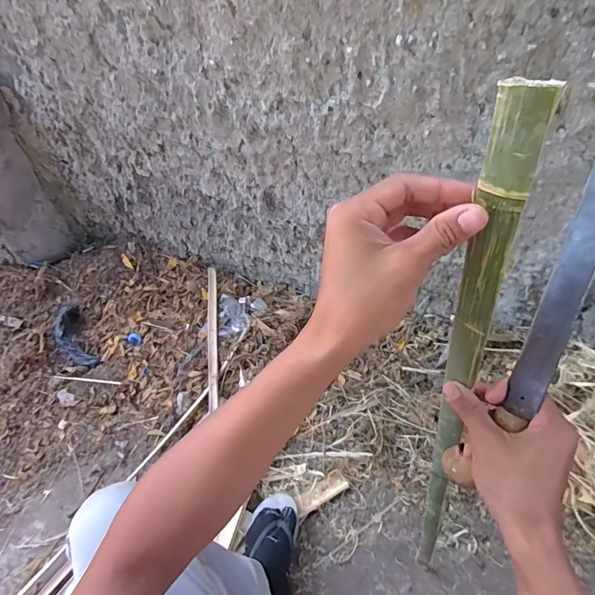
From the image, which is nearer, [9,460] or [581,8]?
[581,8]

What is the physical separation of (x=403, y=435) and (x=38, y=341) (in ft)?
3.31

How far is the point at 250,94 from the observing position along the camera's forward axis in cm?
85.0

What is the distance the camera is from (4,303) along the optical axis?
49.08 inches

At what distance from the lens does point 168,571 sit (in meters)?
0.32

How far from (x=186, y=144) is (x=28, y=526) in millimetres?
937

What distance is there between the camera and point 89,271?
127.9 cm

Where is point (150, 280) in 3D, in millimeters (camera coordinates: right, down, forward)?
(-455, -54, 1283)

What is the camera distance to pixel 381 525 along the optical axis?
0.84 meters

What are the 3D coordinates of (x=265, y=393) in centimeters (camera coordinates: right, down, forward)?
(-2.1, 6.5, 27.9)

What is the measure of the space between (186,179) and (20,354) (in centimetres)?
66.9

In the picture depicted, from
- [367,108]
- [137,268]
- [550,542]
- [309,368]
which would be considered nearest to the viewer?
[309,368]

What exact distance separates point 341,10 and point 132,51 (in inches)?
18.48

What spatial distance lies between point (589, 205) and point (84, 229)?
1.46m

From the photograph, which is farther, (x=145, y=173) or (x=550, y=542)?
(x=145, y=173)

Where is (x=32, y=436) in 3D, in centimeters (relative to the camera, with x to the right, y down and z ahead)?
(-67.0, 35.2, 104.7)

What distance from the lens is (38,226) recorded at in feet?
4.36

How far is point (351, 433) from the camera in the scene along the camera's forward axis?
936mm

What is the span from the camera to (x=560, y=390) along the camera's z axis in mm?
851

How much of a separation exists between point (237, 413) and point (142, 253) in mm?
1140

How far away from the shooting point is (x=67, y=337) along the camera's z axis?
3.837 feet

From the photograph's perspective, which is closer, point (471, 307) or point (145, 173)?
point (471, 307)

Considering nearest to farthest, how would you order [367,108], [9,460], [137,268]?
[367,108]
[9,460]
[137,268]
